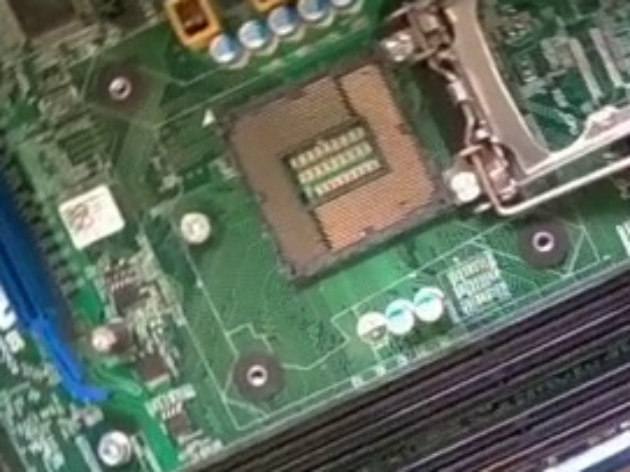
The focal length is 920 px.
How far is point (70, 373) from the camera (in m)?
0.20
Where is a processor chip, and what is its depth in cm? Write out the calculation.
Pixel: (328, 152)
Endpoints: (294, 88), (371, 242)
Span in pixels = √((371 - 294)² + (242 - 88)²) = 172 px
Physical span ≈ 4.0 cm
Distance = focal length · physical span / span in pixels = 920 · 4.0 / 172 = 21.4 cm
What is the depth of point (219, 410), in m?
0.22
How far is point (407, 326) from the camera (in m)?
0.21
